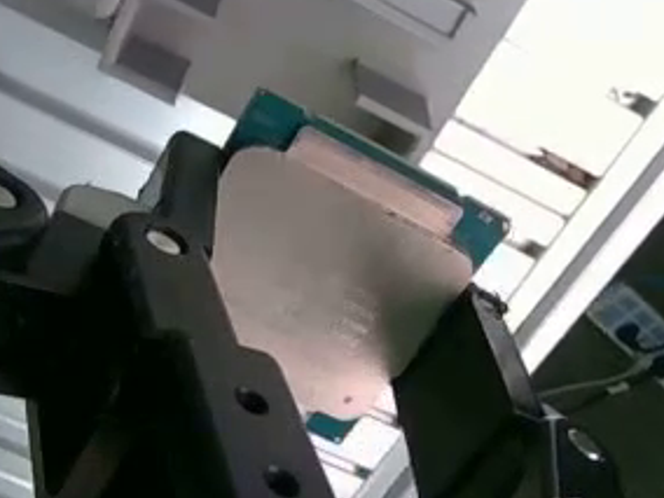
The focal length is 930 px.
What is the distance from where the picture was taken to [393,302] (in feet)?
0.486

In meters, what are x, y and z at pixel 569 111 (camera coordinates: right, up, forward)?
(0.101, 0.059, 0.408)

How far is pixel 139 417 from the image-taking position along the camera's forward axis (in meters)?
0.088

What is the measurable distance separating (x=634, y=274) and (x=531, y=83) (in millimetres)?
1036

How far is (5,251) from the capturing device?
9.7 cm

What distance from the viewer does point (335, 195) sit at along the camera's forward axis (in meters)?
0.138

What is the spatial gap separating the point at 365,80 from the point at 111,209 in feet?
0.863

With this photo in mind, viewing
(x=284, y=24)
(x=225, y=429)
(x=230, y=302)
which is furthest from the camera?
(x=284, y=24)

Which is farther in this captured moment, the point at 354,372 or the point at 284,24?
the point at 284,24

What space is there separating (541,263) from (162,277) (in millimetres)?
364

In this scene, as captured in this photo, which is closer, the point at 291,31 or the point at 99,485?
the point at 99,485

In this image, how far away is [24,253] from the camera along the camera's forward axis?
101 millimetres

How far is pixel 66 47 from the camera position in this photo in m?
0.388

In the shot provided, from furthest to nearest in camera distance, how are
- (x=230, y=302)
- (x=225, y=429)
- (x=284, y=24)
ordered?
(x=284, y=24), (x=230, y=302), (x=225, y=429)

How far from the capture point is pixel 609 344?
144.6 centimetres

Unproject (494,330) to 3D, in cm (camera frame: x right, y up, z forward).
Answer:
(2.4, -1.3, 14.2)

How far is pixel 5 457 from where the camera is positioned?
50.1cm

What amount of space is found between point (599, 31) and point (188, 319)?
0.337m

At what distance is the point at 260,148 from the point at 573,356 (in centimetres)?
139.2

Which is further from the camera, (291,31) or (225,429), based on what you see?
(291,31)

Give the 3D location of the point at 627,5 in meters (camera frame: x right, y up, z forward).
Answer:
(0.118, 0.098, 0.386)

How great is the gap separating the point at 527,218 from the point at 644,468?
1.305 meters

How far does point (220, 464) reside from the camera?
0.075 metres
